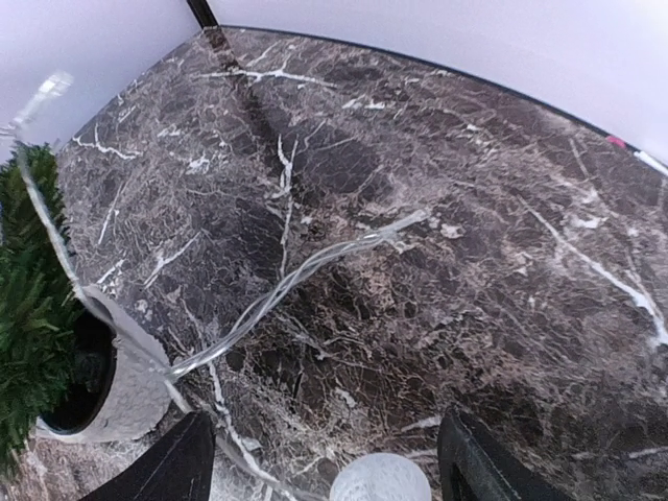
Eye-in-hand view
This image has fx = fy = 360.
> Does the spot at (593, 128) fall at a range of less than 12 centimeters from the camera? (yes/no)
No
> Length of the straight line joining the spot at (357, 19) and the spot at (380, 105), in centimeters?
18.2
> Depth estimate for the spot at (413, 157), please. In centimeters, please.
28.1
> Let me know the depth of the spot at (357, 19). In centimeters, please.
40.2
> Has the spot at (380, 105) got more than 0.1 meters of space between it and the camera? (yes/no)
Yes
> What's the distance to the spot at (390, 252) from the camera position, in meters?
0.244
